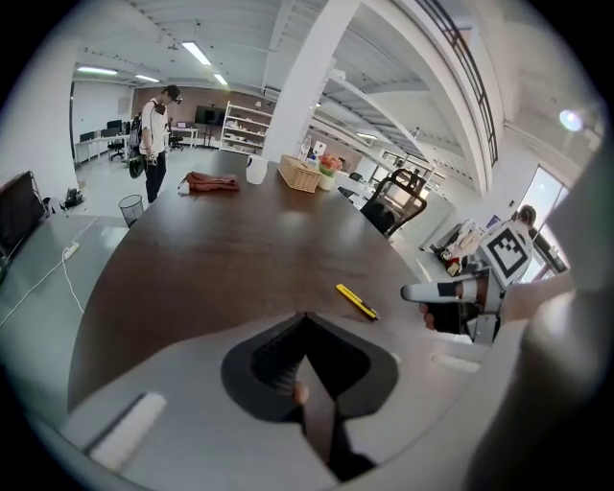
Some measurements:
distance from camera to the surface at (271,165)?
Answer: 81.1 centimeters
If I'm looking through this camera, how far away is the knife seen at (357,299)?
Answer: 25.8 centimeters
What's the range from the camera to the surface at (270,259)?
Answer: 27.1 centimeters
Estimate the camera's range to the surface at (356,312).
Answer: 24.5 centimeters
